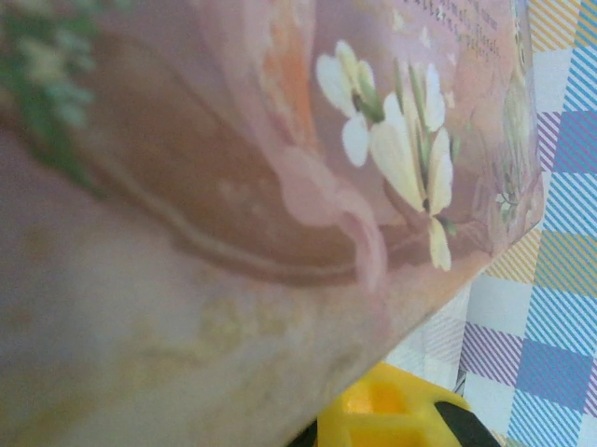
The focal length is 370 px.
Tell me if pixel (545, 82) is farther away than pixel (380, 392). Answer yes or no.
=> Yes
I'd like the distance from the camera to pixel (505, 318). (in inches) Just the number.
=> 23.3
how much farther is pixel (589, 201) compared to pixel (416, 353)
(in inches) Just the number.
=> 4.1
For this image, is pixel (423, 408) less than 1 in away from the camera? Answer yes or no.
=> No
